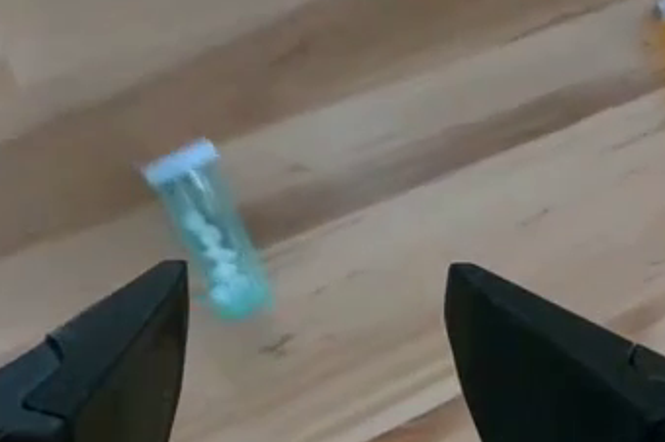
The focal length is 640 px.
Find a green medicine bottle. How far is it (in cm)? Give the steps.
Position in the image: (206, 225)
Opposite edges: (174, 150), (255, 311)
Span in pixels = sqrt((255 - 174)^2 + (311 - 150)^2) = 180 px
Physical span ≈ 7.2 cm
Depth = focal length * physical span / span in pixels = 640 * 7.2 / 180 = 25.6 cm
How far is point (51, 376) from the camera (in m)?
0.065
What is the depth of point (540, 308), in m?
0.087
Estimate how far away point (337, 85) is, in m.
0.270
